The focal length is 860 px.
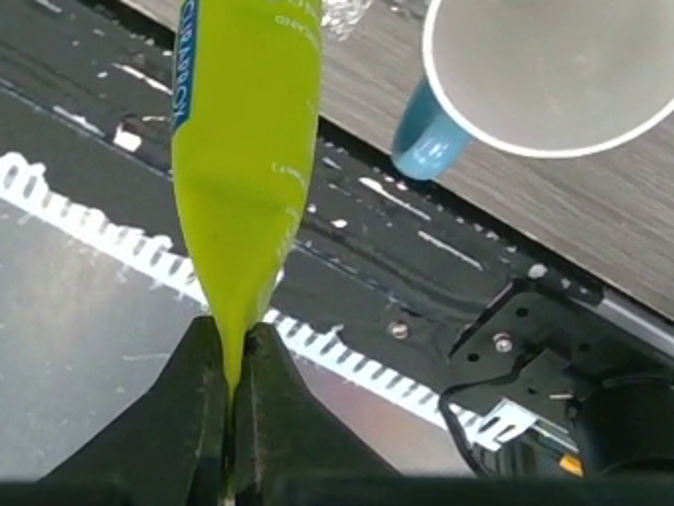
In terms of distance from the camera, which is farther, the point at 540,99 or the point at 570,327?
the point at 570,327

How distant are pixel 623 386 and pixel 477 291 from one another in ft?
0.295

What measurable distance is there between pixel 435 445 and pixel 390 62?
254 mm

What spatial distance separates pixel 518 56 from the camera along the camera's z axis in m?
0.312

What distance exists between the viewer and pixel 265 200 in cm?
14.3

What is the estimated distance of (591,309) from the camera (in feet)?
1.507

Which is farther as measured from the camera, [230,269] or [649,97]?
[649,97]

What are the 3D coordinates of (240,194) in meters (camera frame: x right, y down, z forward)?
(-0.016, -0.010, 0.141)

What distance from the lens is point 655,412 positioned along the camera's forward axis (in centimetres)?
44.5

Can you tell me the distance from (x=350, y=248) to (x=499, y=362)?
4.16 inches

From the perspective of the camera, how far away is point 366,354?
1.601ft

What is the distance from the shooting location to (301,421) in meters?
0.094

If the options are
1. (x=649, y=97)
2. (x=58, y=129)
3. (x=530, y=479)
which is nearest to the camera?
(x=530, y=479)

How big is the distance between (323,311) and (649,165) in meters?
0.179

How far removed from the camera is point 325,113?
1.314ft

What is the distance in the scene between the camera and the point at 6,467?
58.7cm

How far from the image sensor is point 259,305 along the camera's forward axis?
0.137m

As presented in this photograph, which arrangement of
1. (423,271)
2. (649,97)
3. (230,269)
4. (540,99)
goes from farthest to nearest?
(423,271)
(540,99)
(649,97)
(230,269)

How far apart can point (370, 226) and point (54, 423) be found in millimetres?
267

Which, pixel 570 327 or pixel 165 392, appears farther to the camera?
pixel 570 327

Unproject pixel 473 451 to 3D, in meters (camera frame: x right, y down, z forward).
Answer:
(0.081, 0.120, 0.531)

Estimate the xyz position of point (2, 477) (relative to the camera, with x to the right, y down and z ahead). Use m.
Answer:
(-0.239, 0.161, 0.593)

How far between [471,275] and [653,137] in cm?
11.1
